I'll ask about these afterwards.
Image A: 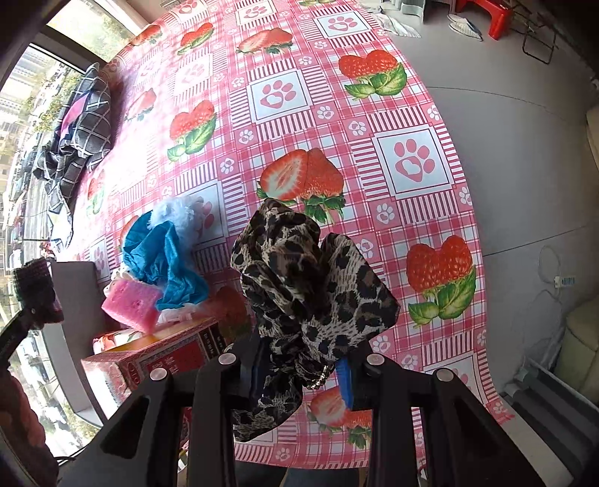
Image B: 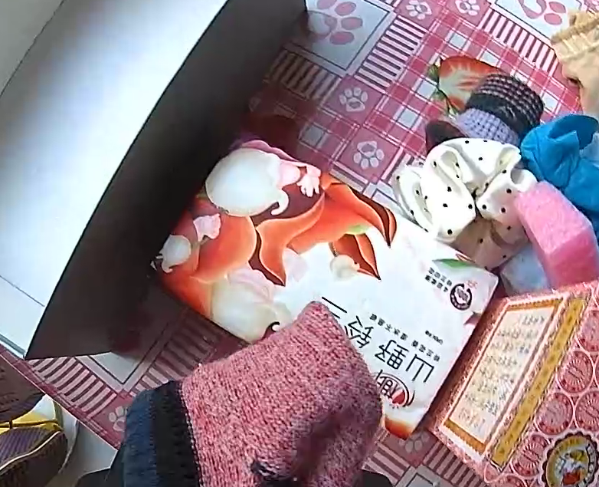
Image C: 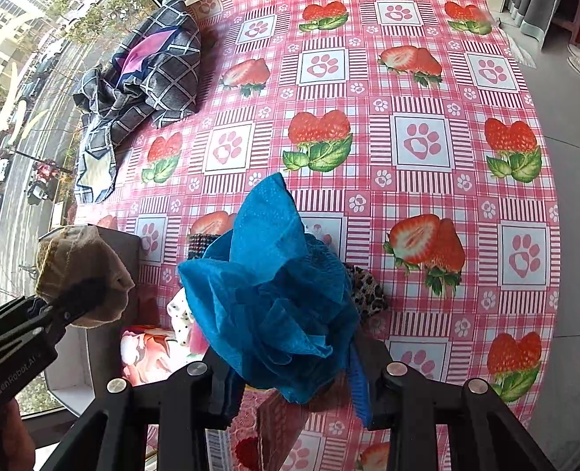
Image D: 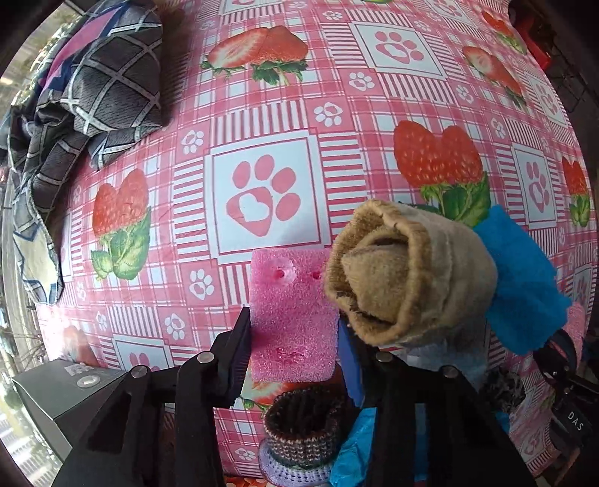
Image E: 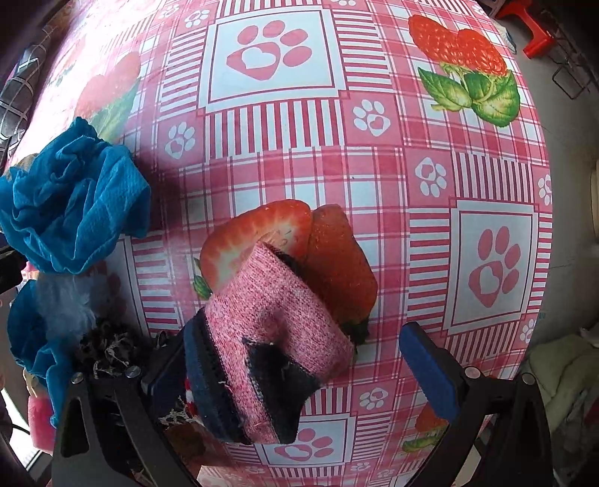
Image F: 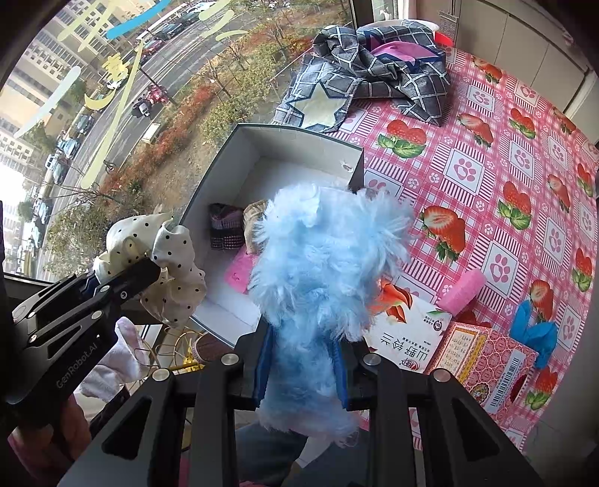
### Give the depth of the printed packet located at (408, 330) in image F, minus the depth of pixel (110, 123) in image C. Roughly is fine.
-6 inches

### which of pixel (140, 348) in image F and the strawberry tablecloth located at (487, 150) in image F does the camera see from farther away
pixel (140, 348) in image F

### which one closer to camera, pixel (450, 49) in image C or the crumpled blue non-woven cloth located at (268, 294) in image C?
the crumpled blue non-woven cloth located at (268, 294) in image C

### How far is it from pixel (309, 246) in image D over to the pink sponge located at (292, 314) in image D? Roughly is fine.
2 inches

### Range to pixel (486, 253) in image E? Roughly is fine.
4 inches

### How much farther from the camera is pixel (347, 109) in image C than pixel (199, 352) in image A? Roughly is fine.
5 inches

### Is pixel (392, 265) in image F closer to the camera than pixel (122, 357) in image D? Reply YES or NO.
YES

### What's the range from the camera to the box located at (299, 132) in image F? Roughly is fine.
11 inches

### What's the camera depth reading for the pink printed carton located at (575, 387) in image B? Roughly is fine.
5 inches

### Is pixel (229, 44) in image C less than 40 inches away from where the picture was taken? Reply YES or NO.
YES

